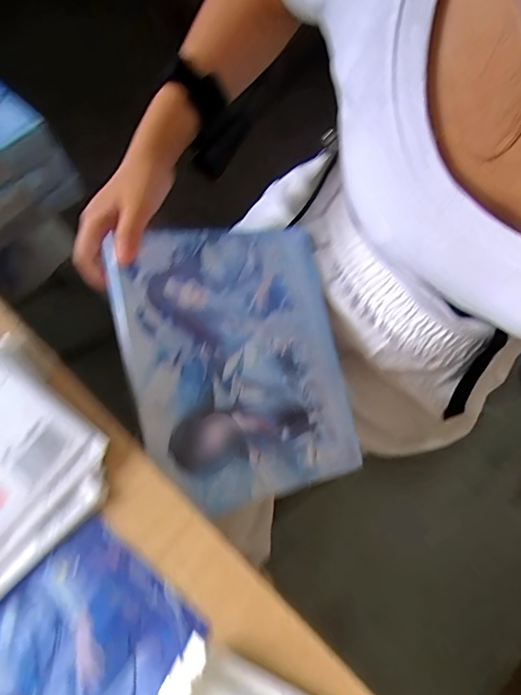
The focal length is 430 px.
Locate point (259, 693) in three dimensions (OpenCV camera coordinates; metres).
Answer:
(-0.001, 0.185, 0.228)

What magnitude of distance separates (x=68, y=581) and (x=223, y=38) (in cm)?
42.1

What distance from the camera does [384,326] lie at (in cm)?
42.1

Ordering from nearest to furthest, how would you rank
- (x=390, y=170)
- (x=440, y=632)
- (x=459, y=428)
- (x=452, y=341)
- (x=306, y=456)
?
(x=390, y=170) → (x=306, y=456) → (x=452, y=341) → (x=459, y=428) → (x=440, y=632)

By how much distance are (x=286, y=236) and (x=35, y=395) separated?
271 mm

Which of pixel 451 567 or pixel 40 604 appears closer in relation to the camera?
pixel 40 604

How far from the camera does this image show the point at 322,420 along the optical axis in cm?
39.3

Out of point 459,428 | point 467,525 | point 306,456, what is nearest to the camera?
point 306,456

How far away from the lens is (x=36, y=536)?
259 millimetres

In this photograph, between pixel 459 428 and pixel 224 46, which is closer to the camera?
pixel 224 46

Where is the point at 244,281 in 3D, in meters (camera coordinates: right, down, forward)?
(-0.014, -0.061, 0.391)

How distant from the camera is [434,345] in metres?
0.420

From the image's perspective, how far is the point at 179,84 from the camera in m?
0.355

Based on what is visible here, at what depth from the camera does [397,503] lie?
0.923 meters

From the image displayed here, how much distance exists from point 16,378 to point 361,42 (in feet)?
0.916

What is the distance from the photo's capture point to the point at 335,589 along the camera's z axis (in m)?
0.841

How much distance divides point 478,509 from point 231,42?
3.222ft

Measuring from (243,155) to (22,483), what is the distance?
1.202 feet

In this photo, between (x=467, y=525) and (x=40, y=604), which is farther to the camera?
(x=467, y=525)

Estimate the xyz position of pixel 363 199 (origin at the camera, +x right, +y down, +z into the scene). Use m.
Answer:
(0.064, -0.091, 0.263)

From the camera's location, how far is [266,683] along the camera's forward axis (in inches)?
9.23

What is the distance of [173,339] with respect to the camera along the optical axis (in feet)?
1.168

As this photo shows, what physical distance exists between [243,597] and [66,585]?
0.106m
